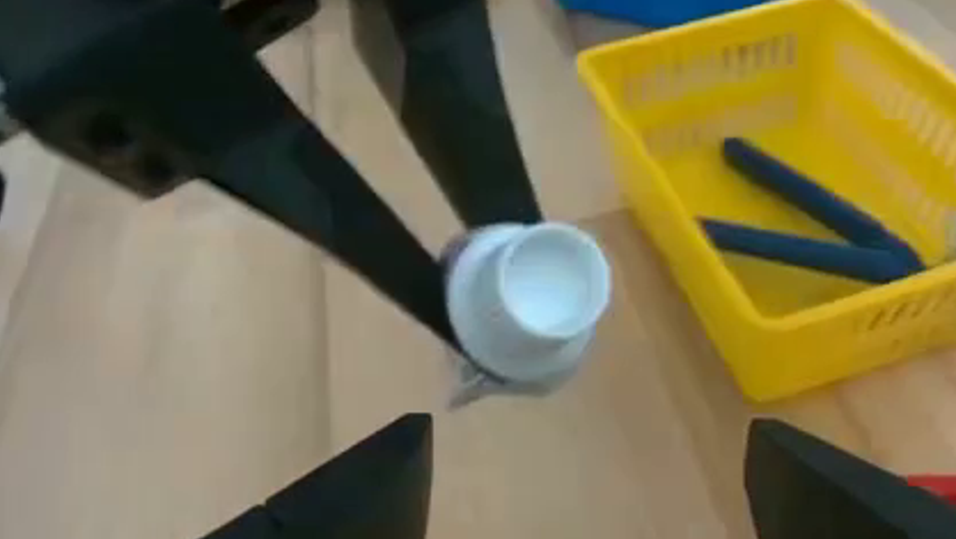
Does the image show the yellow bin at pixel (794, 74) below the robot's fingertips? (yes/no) No.
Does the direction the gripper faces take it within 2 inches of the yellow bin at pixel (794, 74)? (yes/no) no
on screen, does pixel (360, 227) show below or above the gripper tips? Above.
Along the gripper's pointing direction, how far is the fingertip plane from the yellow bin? About 9 inches.
